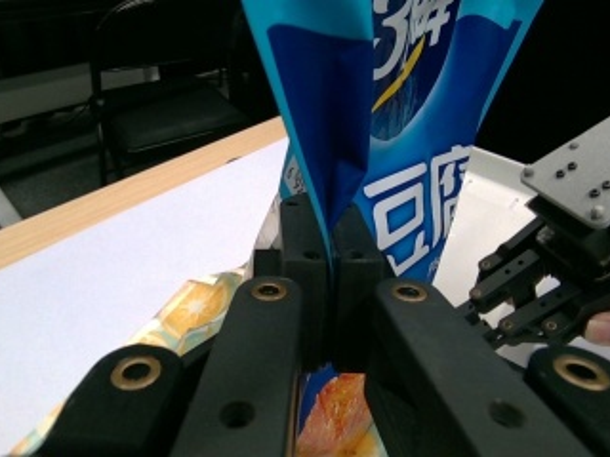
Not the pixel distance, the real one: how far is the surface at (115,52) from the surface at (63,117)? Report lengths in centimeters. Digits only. 131.2
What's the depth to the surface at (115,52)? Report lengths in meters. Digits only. 0.929
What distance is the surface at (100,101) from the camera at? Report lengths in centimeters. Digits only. 103.9
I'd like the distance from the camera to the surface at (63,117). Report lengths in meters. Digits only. 1.989
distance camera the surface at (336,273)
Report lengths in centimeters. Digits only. 8.6
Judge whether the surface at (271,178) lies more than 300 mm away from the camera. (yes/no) Yes.
